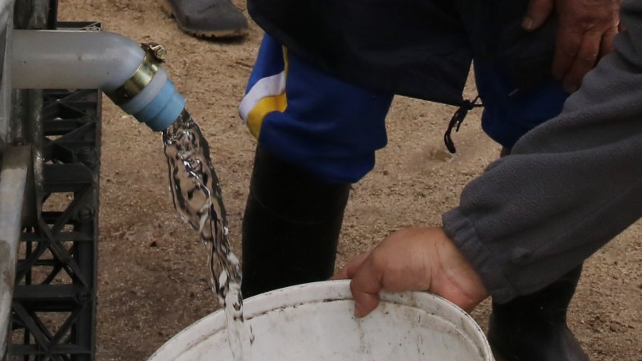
Of the brass hose clamp at (140,75) and the black rubber boot at (288,226), nearest the camera position is the brass hose clamp.
As far as I can tell, the ribbed cuff at (478,255) is 153 cm from the camera.
Depth comparison of the tank outlet pipe at (99,71) and the surface at (366,5): the farther is the surface at (366,5).
The range from the camera to the surface at (381,4) is 181 cm.
The brass hose clamp at (140,75) and the black rubber boot at (288,226) are 58 cm apart.
Relative to the camera, the surface at (628,299) sits at a depth of 240 cm.
